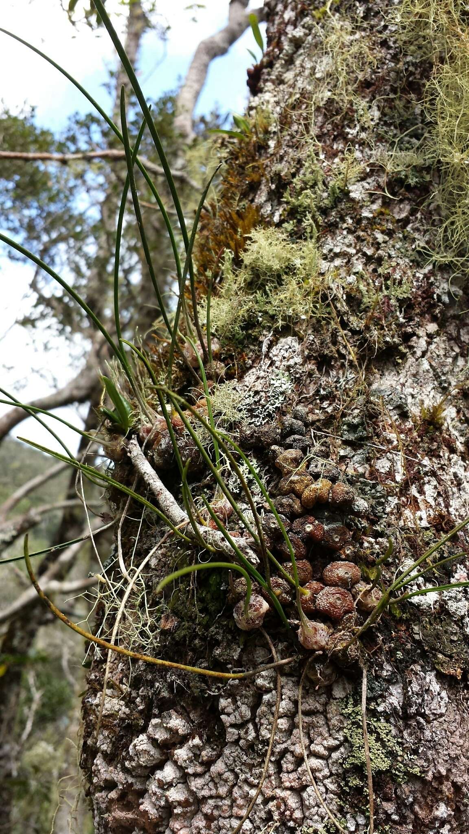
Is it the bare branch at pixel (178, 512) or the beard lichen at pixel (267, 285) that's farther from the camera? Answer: The beard lichen.
